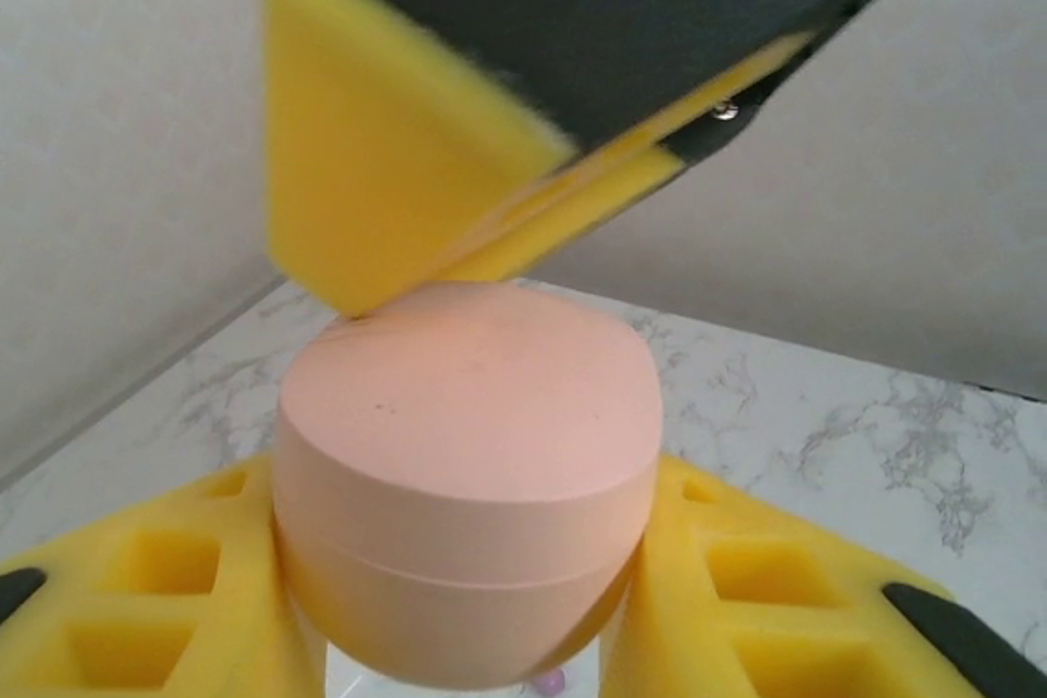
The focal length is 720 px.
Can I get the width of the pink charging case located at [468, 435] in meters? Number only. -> 0.037
